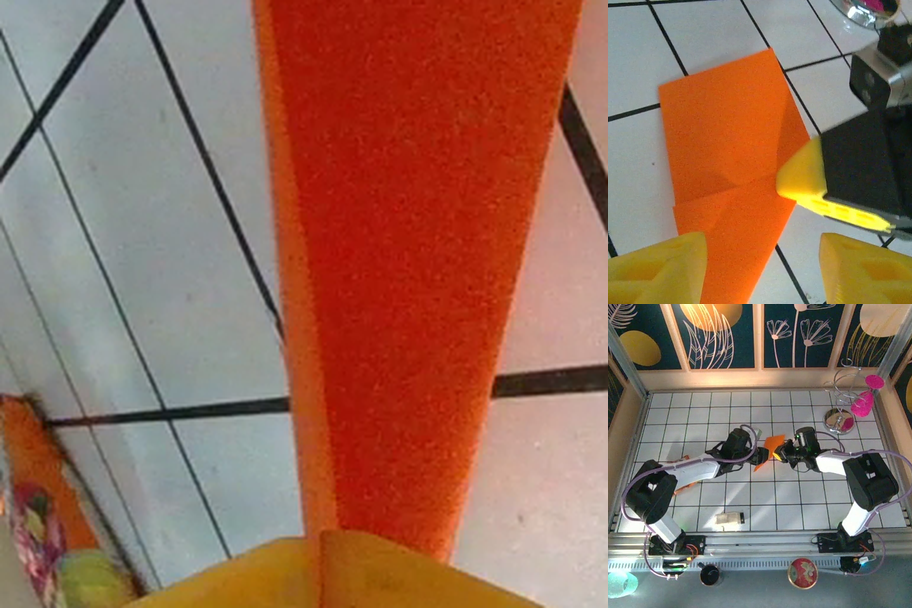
How much more remote from the camera is the multicoloured wrapper located at [67, 566] than the paper located at [427, 17] (inches)? Leave out the unit.
Answer: 11.3
The multicoloured wrapper located at [67, 566] and the paper located at [427, 17]: distance (inches)? Leave out the unit.
Answer: 13.6
Which is more close to camera, point [552, 242] or point [22, 448]?
Answer: point [552, 242]
How far into the scene is point [112, 15], counting from the camera (inches)? Leave out the unit.
Answer: 8.4
